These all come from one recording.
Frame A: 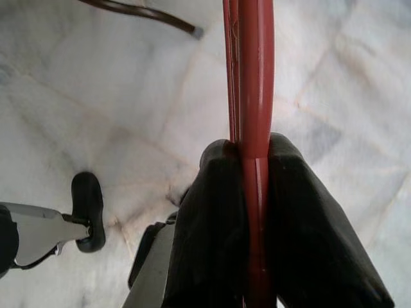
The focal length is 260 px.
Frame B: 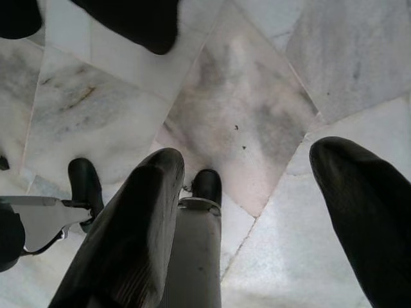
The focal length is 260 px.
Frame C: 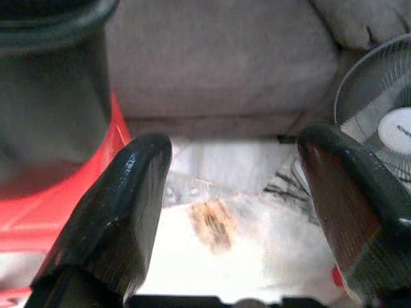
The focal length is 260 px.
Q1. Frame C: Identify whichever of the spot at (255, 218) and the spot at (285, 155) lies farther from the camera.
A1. the spot at (285, 155)

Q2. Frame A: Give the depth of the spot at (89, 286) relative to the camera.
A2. 611mm

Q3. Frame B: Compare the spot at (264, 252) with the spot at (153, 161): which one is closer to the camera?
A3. the spot at (153, 161)

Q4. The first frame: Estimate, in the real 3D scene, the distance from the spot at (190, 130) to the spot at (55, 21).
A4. 433mm

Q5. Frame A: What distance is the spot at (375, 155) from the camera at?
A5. 606mm

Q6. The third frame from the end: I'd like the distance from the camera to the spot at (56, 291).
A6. 613mm

